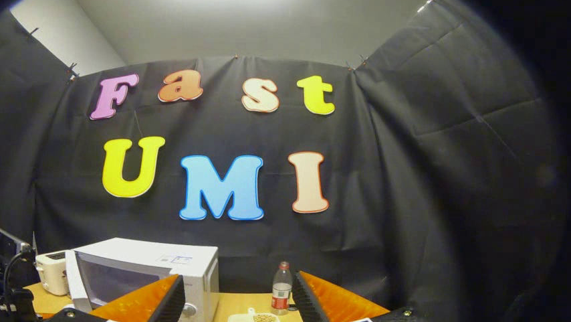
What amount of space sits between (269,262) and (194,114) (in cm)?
80.4

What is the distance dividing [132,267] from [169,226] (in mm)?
392

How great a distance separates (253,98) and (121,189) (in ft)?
2.562

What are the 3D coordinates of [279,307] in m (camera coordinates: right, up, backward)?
(0.011, -0.518, -0.531)

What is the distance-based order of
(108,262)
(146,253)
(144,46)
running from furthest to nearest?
(144,46) → (146,253) → (108,262)

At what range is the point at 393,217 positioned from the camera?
78.0cm

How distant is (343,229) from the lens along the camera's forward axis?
2.860 ft

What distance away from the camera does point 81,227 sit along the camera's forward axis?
0.593 m

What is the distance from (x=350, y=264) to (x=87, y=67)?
2.669 metres

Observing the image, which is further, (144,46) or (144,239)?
(144,46)

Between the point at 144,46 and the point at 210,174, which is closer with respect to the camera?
the point at 210,174

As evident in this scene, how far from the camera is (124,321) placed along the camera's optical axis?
0.166 ft

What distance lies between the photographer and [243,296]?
65.0 centimetres

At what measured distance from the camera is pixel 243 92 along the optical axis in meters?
1.000

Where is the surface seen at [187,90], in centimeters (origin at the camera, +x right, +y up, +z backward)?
(-46.0, 41.3, -93.2)

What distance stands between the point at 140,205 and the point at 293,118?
0.825m

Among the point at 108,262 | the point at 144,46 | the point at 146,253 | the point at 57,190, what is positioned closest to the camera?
the point at 108,262

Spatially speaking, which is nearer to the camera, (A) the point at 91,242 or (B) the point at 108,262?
(B) the point at 108,262

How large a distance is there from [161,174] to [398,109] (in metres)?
1.085

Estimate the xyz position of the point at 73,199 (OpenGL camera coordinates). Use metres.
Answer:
(-0.973, -0.168, -0.615)

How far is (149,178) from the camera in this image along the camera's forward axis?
0.755 metres

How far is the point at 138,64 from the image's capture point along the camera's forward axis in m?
0.921

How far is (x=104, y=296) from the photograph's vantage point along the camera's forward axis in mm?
324
